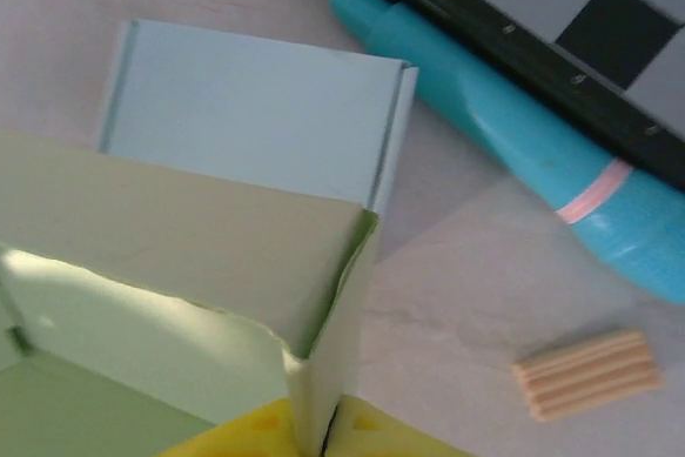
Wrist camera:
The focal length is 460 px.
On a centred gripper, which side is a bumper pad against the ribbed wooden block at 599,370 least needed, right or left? left
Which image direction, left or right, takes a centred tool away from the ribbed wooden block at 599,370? left
